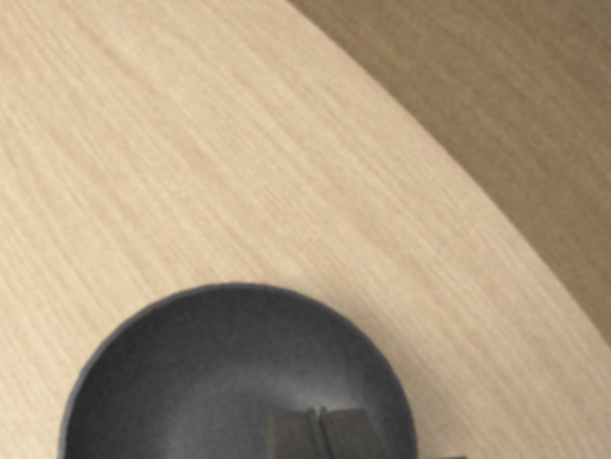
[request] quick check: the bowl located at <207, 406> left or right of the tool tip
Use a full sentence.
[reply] Measured against the claw, the bowl located at <207, 406> lies left.
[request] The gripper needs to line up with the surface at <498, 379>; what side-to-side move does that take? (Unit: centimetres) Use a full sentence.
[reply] Seen from the wrist camera, the surface at <498, 379> is offset from the fingertips by 14.0 cm to the right.
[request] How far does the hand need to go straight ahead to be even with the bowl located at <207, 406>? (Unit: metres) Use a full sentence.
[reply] Along the gripper's pointing direction, the bowl located at <207, 406> lies ahead of the fingertips by 0.129 m.
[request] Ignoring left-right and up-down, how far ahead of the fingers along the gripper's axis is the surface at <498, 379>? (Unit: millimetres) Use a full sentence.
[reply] Ignoring sideways offset, the surface at <498, 379> is ahead of the fingertips along the gripper's pointing direction by 152 mm.
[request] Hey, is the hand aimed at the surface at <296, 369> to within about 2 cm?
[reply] No.
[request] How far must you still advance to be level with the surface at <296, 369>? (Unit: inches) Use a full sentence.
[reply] The fingertips would draw even with the surface at <296, 369> after a forward move of 5.5 in.
